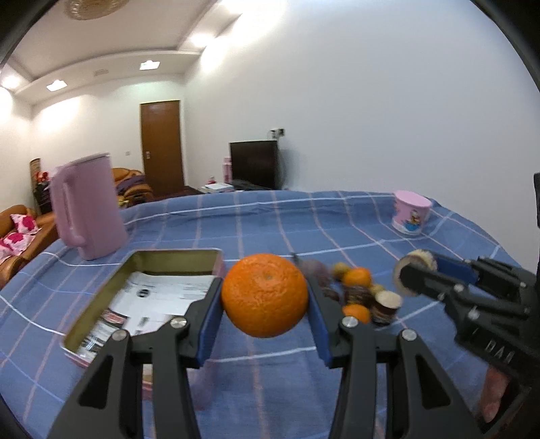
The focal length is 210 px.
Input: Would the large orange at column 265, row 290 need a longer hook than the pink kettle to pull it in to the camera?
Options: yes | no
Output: no
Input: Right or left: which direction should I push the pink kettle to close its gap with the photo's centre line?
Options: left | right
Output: right
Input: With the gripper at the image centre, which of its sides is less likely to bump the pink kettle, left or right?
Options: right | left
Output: right
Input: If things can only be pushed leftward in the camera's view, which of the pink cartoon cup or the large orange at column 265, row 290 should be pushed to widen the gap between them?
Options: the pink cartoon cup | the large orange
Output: the large orange
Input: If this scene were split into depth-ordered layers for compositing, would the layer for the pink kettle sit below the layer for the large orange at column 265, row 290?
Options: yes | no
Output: yes
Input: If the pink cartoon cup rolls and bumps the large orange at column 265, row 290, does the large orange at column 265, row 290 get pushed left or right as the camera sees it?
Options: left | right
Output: left
